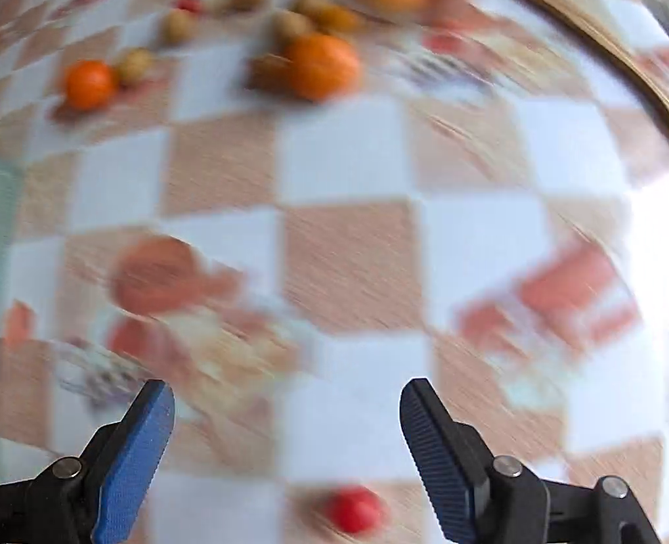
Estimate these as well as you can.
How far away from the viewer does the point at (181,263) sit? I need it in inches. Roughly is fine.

8

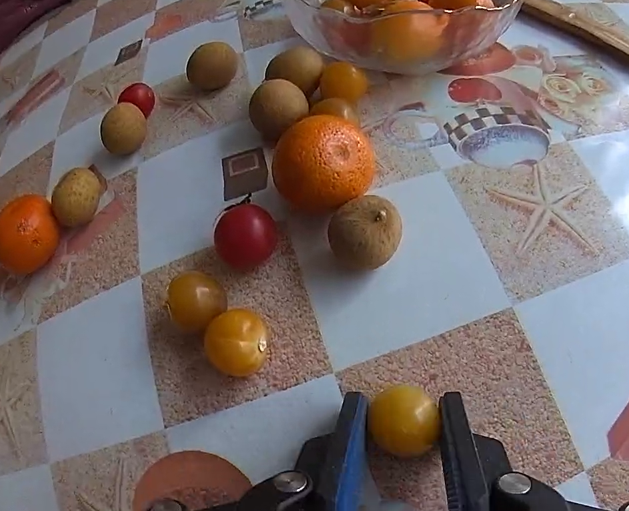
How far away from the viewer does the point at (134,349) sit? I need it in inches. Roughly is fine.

6

